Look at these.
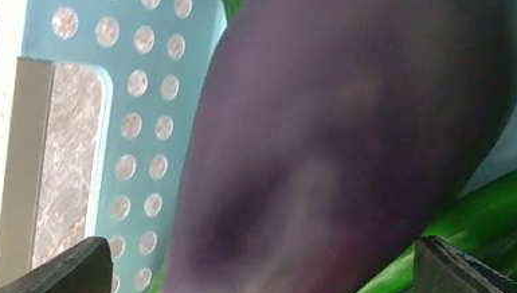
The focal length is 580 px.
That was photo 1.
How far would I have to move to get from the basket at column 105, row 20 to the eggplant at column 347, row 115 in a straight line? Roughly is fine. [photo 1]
10 cm

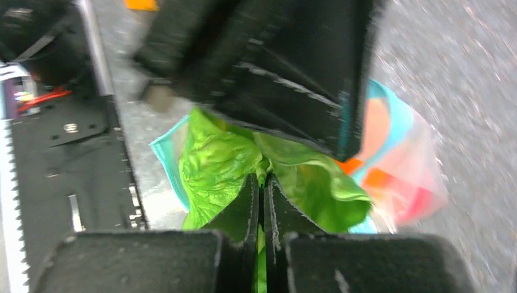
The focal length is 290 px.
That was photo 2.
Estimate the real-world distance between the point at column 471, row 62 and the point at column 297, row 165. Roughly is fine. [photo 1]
4 cm

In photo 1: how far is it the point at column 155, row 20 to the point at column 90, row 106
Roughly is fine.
9 cm

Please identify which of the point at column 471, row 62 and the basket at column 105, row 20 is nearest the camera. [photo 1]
the point at column 471, row 62

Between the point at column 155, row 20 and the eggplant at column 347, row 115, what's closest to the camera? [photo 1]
the eggplant at column 347, row 115

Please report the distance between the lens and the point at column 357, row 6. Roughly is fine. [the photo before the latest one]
12 cm

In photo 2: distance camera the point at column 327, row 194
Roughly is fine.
15 cm

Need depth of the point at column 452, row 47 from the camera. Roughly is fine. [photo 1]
12 cm

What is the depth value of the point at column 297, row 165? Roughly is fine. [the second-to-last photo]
13 cm

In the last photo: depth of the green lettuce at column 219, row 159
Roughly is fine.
15 cm

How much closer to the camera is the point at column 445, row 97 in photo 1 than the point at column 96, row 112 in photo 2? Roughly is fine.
22 cm

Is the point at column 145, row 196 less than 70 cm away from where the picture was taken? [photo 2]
yes

